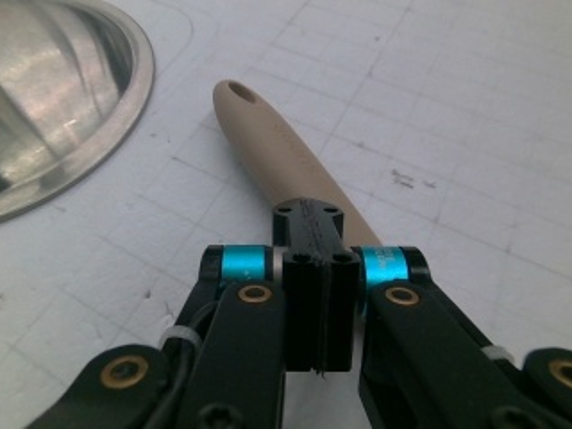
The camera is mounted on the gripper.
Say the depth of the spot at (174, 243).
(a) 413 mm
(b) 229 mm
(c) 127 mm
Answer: (c)
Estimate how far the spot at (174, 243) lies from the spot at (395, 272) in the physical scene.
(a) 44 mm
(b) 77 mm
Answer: (b)
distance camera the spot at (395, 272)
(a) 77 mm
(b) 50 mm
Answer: (a)
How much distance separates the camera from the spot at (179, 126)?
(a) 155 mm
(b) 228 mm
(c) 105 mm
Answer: (a)
